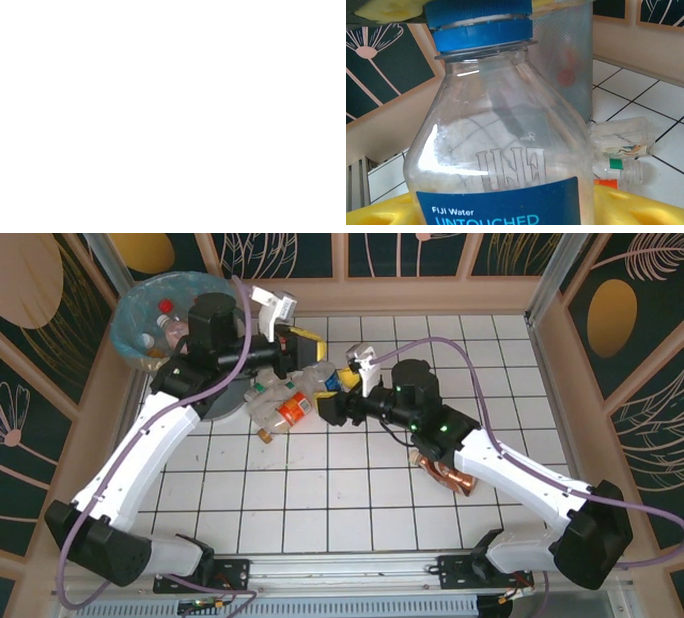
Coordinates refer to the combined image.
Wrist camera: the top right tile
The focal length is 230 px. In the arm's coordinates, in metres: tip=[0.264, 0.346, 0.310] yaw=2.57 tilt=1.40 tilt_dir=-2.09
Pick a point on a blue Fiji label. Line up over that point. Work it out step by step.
Blue Fiji label: pixel (505, 219)
Going straight down, the gripper lands at: (511, 199)
Offset right in the image ~ 0.006 m, ignoring height (the point only appears left of the landing spot because of the viewpoint)
Offset up in the image ~ -0.024 m
Image right, in the arm's axes = (cos(yaw), sin(yaw)) = (cos(2.57), sin(2.57)) = (-0.841, 0.541)
Image up, in the arm's axes = (-sin(yaw), cos(yaw)) = (-0.541, -0.841)
Move = offset right * image right + offset up * image up = 0.006 * (-0.841, 0.541) + (-0.024) * (-0.541, -0.841) = (0.008, 0.023) m
Target = tip + move = (0.264, 0.346) + (0.008, 0.023) = (0.272, 0.369) m
Length of the move = sqrt(0.008**2 + 0.023**2) = 0.024 m
Already lined up (within 0.02 m)? 0.024 >= 0.02, so no
